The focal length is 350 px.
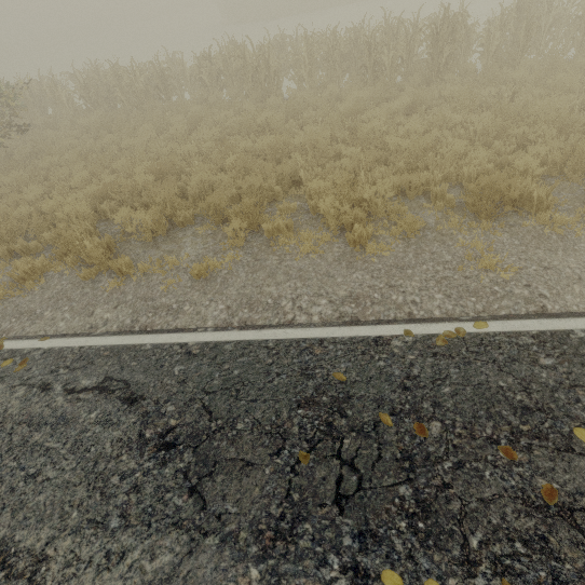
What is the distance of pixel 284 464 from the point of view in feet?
10.3

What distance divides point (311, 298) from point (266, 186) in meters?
3.38

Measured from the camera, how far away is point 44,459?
3564 mm

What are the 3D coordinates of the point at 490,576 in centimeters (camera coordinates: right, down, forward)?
(135, 193, 238)

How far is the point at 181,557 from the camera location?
9.00 feet

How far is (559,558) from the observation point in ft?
7.87

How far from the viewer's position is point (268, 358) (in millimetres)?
4074

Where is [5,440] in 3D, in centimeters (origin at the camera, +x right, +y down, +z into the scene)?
(-318, 165, 381)

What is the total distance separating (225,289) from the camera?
17.6 feet

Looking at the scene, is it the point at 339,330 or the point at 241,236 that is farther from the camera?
the point at 241,236

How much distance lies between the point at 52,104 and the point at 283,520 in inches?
831

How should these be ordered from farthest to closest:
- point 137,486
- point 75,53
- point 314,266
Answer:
point 75,53, point 314,266, point 137,486

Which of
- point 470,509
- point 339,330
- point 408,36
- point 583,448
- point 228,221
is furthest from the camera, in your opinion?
point 408,36

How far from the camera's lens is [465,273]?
4.77 m

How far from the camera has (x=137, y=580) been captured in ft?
8.80

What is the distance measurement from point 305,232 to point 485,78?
7889 millimetres

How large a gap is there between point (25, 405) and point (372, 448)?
4.07 meters

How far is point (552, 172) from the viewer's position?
6086 millimetres

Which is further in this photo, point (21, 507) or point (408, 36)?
point (408, 36)

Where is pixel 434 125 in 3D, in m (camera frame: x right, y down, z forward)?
(3.26, -3.83, 7.95)

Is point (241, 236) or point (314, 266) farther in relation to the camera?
point (241, 236)

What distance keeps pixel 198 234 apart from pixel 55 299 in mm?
2688
